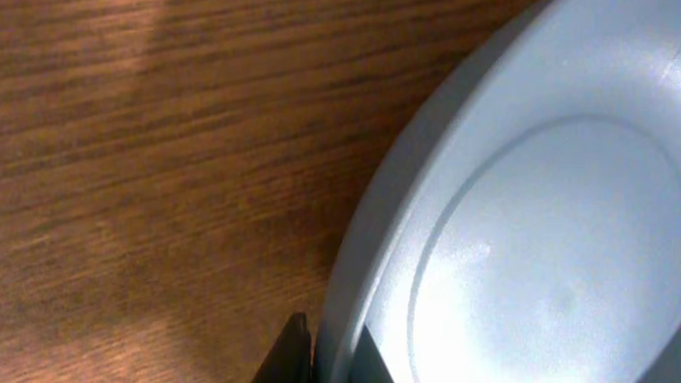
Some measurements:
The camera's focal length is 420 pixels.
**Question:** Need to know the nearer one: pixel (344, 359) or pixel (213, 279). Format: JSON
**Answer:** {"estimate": "pixel (344, 359)"}

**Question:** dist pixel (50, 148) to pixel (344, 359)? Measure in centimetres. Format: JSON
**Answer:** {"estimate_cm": 7.2}

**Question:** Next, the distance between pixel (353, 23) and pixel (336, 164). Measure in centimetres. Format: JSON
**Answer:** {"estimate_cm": 3.5}

